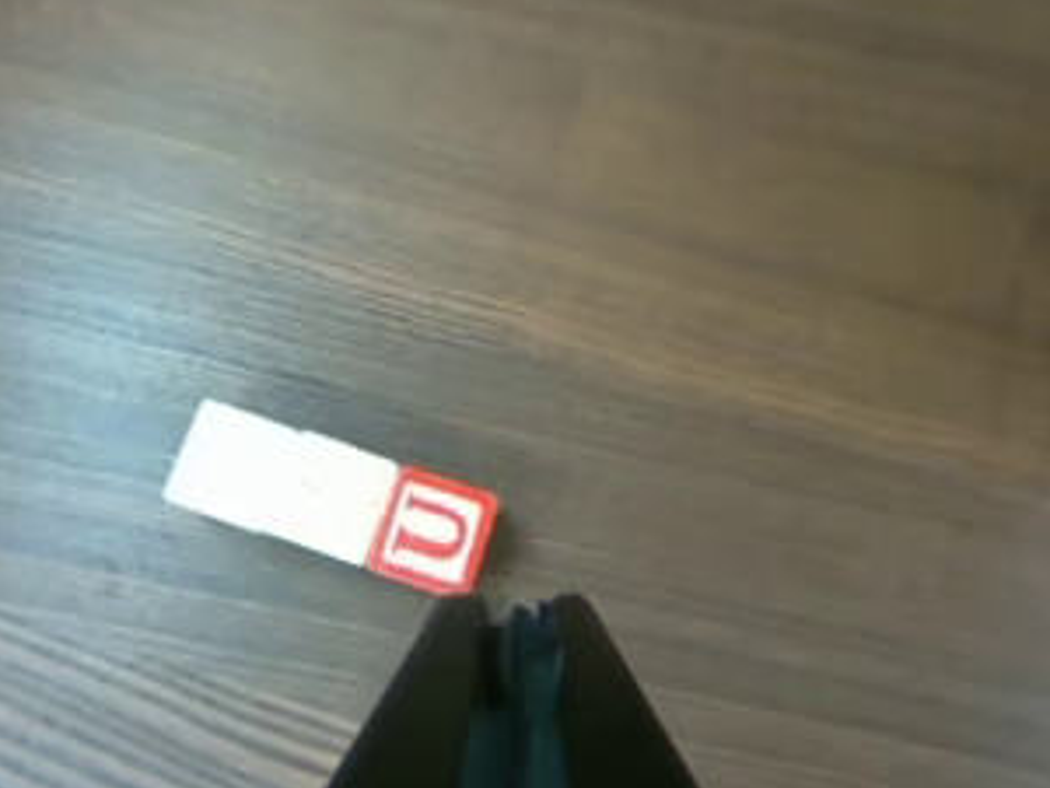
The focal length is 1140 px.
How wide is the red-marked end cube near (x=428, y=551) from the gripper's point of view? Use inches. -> Around 1.2 inches
